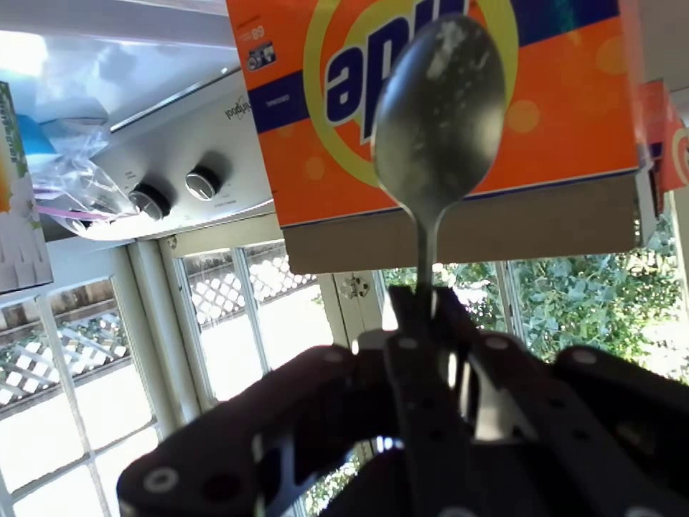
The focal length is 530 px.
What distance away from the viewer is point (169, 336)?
67.87 inches

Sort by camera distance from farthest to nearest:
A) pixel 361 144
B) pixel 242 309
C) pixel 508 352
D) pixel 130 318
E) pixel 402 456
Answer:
pixel 242 309
pixel 130 318
pixel 361 144
pixel 508 352
pixel 402 456

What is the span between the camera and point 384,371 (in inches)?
4.88

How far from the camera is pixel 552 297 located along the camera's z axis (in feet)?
4.892

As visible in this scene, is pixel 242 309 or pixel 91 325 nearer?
pixel 242 309

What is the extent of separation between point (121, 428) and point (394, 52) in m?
2.167

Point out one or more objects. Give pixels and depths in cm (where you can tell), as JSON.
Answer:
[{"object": "clear plastic bag", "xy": [84, 172]}, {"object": "spoon bowl", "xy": [441, 114], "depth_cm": 14.2}]

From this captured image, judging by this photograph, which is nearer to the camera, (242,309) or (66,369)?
(242,309)

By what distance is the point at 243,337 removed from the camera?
6.163 feet

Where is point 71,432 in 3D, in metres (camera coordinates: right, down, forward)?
(-1.074, 0.685, 2.029)

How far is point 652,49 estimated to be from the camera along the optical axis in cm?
42.5

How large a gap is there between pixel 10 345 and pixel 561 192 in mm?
2278

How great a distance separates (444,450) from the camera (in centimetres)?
8.4

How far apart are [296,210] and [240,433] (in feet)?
0.892

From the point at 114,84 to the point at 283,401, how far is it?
1.900 feet

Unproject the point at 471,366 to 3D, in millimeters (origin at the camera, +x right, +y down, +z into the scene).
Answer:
(30, 26, 126)

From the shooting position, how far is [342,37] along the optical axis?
30.6cm

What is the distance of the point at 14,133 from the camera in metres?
0.459
